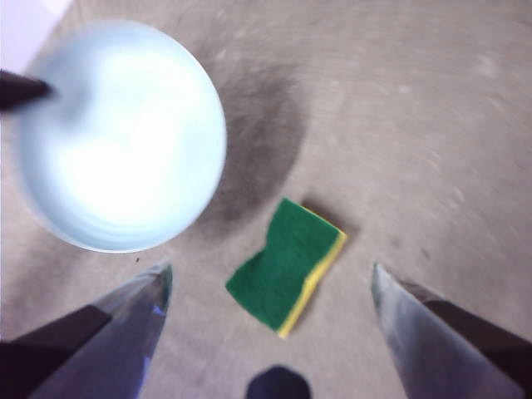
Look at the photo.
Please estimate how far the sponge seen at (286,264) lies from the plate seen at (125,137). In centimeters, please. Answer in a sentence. The direct distance between the sponge seen at (286,264) and the plate seen at (125,137) works out to 17.3 cm.
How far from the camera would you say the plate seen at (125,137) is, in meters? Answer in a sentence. The plate seen at (125,137) appears at a camera distance of 0.318 m.
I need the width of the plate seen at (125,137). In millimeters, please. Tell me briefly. Edge to edge, the plate seen at (125,137) spans 165 mm.
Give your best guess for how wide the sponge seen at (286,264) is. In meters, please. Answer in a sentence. From the image, the width of the sponge seen at (286,264) is estimated at 0.056 m.
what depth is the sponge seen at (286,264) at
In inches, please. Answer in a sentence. The distance between the lens and the sponge seen at (286,264) is 12.3 in.
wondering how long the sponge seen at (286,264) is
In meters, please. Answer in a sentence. Measured end to end, the sponge seen at (286,264) is approximately 0.100 m.
